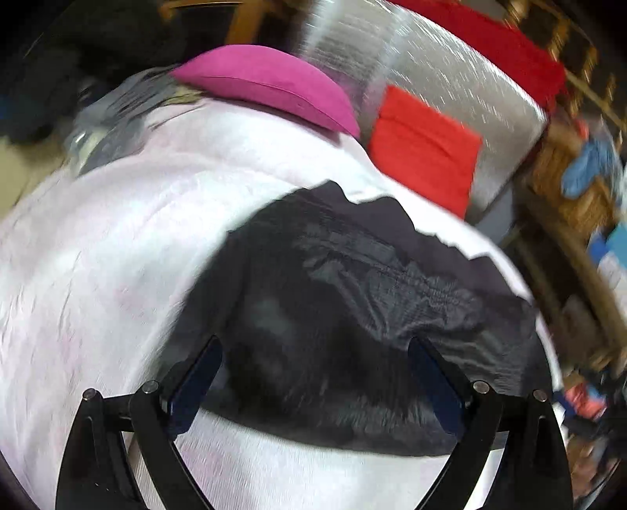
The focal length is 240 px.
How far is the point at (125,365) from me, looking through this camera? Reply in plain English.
I'd estimate 5.3 inches.
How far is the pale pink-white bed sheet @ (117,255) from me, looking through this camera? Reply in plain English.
I'd estimate 7.6 inches.
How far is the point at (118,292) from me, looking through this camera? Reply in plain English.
I'd estimate 6.7 inches.
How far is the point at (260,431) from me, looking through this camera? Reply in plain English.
I'd estimate 5.2 inches.
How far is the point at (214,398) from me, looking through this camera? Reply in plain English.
I'd estimate 5.2 inches.
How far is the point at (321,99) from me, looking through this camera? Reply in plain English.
I'd estimate 14.2 inches.
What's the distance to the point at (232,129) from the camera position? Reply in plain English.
15.6 inches from the camera.
